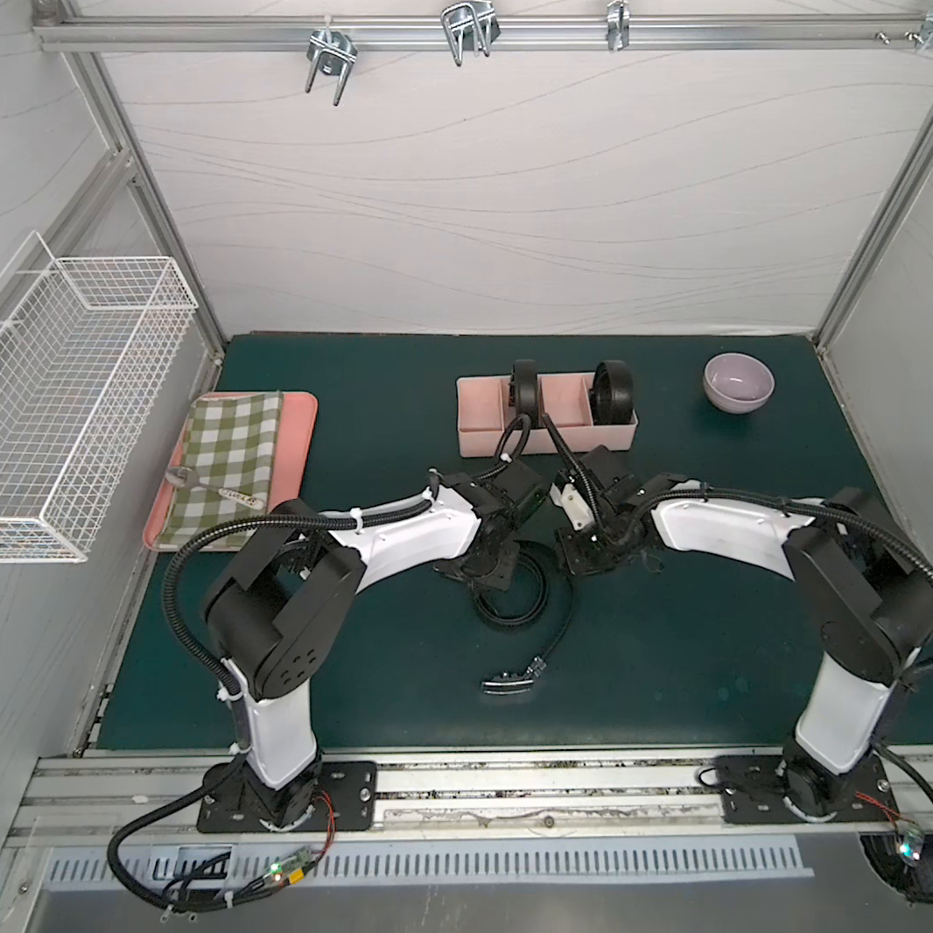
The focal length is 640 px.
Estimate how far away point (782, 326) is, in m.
1.278
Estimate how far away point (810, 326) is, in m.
1.275
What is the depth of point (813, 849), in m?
0.726
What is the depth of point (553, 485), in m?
0.916
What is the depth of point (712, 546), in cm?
62.4
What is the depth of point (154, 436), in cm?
106.5
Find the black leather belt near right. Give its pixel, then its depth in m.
(522, 392), 0.985 m
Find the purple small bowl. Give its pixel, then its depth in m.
(733, 382), 1.138 m
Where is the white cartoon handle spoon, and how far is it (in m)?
(181, 476), 1.001 m
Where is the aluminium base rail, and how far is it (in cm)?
(91, 796), 76.1 cm
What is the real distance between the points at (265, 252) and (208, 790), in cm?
81.0
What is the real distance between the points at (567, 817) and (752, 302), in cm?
90.9
